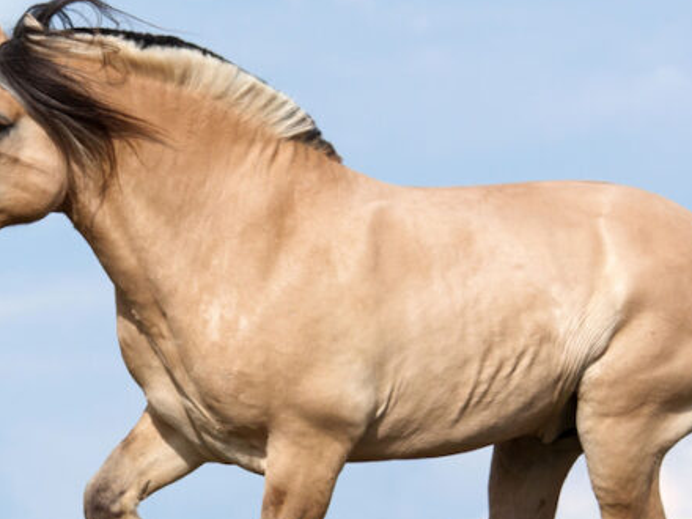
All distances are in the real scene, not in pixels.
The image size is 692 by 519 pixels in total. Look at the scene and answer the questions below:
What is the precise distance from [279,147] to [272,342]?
2.95ft

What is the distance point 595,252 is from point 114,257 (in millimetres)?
1869

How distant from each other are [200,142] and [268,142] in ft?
0.87

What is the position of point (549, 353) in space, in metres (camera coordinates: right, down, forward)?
(0.74, 0.34, 12.47)

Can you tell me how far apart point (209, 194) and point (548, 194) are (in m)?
1.73

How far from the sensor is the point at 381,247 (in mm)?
12009

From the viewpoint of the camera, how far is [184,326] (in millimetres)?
11809

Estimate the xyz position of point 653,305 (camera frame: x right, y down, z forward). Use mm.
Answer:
(1143, 173, 12838)

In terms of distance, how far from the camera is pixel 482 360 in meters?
12.2

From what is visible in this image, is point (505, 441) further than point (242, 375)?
Yes

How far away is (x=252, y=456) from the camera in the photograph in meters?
12.2

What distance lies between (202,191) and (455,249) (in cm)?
97

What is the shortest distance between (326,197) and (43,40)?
1.14 meters

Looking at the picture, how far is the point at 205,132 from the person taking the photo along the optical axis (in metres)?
12.0

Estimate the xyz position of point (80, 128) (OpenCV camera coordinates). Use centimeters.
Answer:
(-91, -45, 1177)

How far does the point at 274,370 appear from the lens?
11570mm

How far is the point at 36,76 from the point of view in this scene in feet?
38.7

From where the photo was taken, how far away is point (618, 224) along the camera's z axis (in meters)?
13.0

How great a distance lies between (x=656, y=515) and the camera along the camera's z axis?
43.5 ft
